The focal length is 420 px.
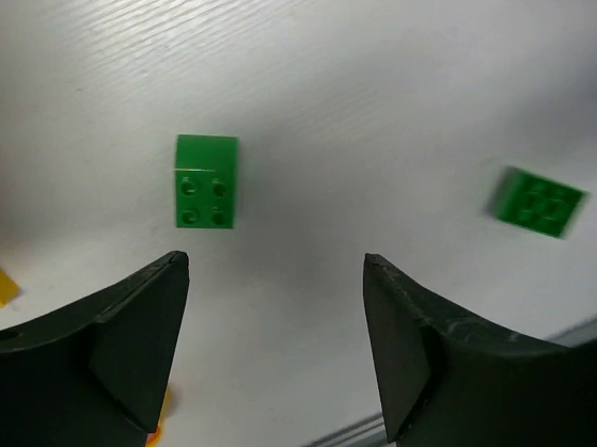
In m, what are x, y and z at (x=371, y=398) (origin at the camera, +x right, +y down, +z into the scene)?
(0.054, 0.131, 0.317)

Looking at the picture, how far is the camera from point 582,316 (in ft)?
1.037

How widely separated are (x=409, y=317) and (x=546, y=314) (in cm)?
27.3

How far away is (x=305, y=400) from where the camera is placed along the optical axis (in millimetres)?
309

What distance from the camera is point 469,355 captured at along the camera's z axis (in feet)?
0.203

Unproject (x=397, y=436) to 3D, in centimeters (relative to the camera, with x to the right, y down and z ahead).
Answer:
(2.4, 5.2, 10.2)

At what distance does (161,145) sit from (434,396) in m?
0.193

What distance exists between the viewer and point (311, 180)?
245 mm

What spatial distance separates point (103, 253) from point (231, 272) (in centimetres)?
7.6

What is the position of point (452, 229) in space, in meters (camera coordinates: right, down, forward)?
(0.099, 0.004, 0.271)

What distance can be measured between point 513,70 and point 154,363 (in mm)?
238

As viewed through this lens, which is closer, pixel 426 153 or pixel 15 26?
pixel 15 26

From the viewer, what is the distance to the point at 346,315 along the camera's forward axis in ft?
0.935

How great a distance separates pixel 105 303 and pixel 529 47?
25.0 centimetres

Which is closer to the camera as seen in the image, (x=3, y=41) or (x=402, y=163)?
(x=3, y=41)

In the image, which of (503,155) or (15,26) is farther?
(503,155)

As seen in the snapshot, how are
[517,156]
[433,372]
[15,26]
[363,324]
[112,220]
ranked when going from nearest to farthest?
1. [433,372]
2. [15,26]
3. [112,220]
4. [517,156]
5. [363,324]

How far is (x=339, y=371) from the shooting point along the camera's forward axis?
0.994 feet

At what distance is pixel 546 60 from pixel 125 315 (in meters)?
0.256

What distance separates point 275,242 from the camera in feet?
0.842

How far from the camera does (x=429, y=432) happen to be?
8.0 cm

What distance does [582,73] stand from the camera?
0.243 metres

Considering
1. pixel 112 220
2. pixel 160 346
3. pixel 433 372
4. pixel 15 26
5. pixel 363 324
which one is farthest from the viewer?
pixel 363 324
